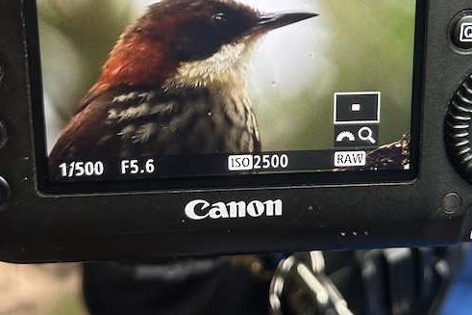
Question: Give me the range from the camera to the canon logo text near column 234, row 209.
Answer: approximately 24.8 cm

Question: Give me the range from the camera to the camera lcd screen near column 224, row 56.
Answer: approximately 24.2 cm

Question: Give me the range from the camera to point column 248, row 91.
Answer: approximately 24.4 cm

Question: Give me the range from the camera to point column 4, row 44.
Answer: approximately 23.6 cm

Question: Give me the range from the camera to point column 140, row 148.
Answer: approximately 24.3 cm

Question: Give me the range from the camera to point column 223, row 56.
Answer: approximately 24.2 cm

